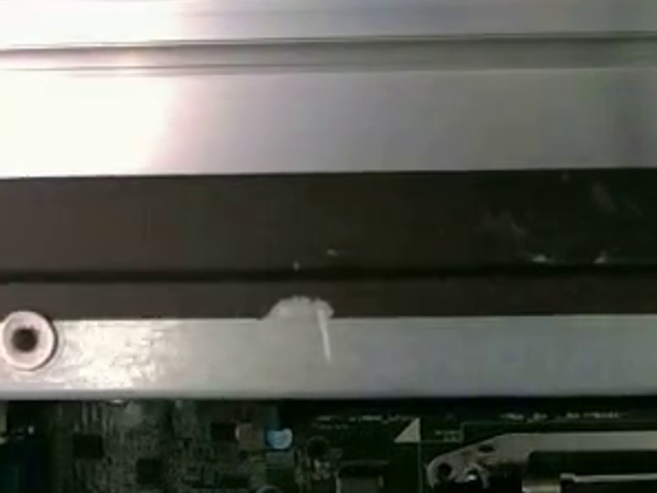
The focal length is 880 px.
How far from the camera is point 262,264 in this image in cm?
7.2

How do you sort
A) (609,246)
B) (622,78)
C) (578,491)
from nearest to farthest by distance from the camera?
(609,246)
(578,491)
(622,78)

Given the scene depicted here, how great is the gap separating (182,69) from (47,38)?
3.8 cm

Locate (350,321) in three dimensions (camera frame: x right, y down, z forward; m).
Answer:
(0.002, 0.006, 0.072)

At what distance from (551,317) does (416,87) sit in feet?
0.601

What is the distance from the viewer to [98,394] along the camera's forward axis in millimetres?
76

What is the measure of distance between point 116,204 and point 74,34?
0.198 metres

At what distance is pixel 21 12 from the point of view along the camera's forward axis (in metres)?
0.255

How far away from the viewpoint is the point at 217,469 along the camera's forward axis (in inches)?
9.06

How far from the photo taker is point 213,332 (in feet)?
0.243

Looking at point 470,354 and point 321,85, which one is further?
point 321,85

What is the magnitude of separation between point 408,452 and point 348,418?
1.7cm

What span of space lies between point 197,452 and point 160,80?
10.3 cm

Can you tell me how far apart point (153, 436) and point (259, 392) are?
16.6 cm

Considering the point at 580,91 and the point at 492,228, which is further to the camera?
the point at 580,91

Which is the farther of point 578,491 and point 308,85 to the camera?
point 308,85

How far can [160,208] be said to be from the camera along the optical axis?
0.239 feet

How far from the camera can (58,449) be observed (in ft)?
0.772

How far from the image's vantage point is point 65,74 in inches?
10.15

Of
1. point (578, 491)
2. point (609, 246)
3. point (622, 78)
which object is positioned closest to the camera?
point (609, 246)

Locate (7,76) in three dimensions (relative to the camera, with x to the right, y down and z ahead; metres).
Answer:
(-0.091, -0.049, 0.258)

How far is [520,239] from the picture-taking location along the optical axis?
0.069 metres

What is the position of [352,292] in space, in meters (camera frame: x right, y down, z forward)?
(0.002, 0.004, 0.072)
